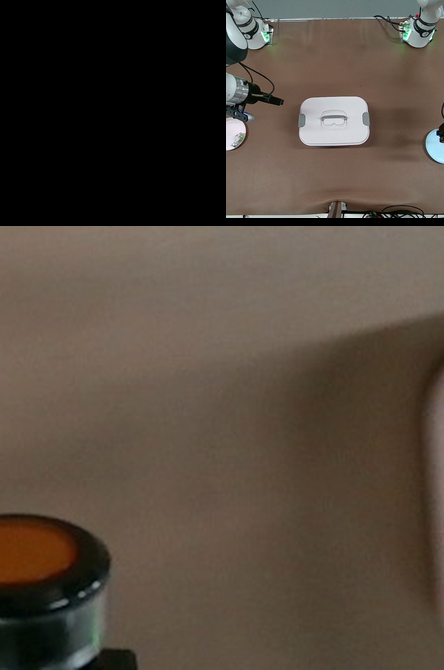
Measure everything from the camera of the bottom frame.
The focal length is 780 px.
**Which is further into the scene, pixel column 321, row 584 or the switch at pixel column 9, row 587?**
Pixel column 321, row 584

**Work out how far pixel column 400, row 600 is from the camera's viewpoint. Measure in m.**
0.498 meters

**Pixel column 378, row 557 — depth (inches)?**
19.1 inches

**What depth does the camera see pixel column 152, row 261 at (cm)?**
38.8 centimeters

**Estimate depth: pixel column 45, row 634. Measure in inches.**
4.2 inches

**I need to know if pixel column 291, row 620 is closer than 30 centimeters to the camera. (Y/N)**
N

